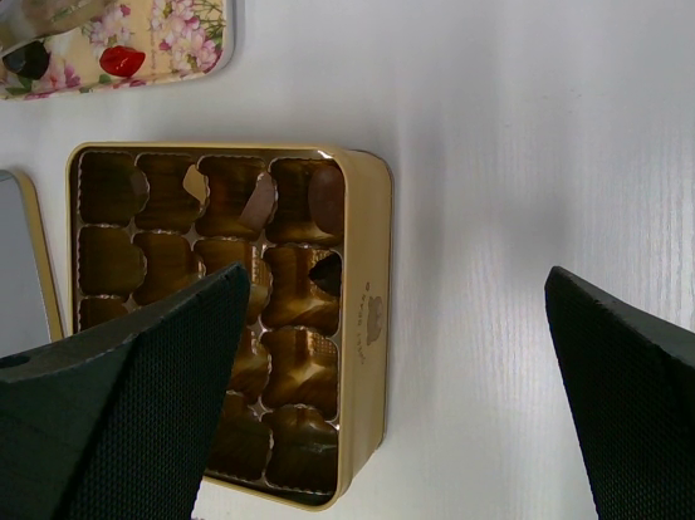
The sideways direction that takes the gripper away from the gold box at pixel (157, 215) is right.
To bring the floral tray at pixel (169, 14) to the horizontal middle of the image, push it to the right.
